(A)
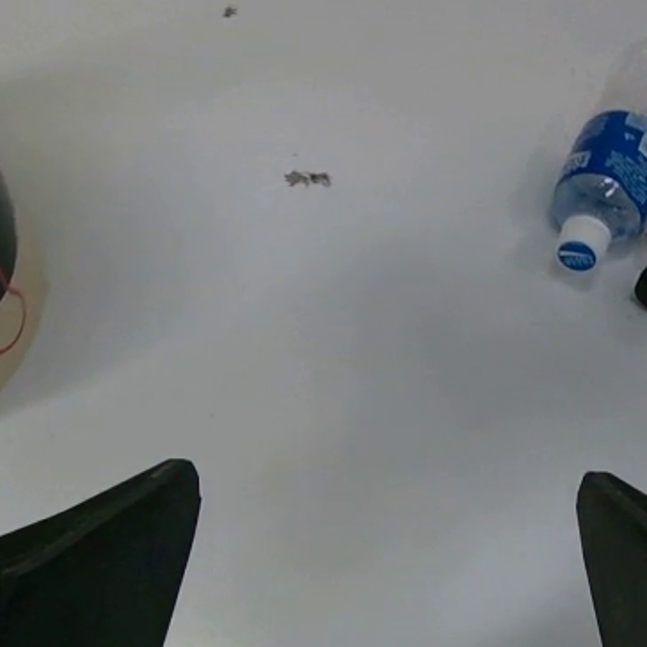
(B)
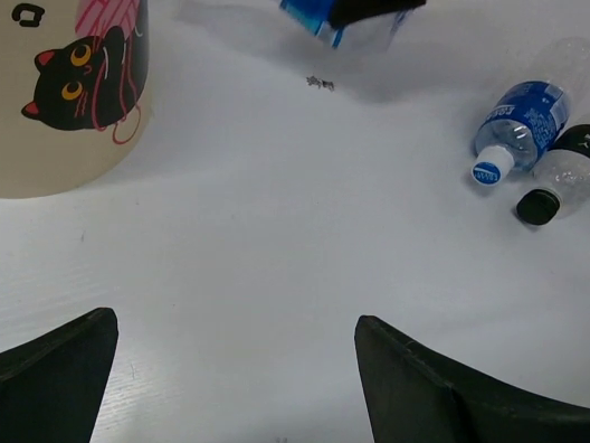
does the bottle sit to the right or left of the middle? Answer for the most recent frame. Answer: right
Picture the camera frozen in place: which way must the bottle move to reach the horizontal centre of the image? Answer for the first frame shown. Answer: left
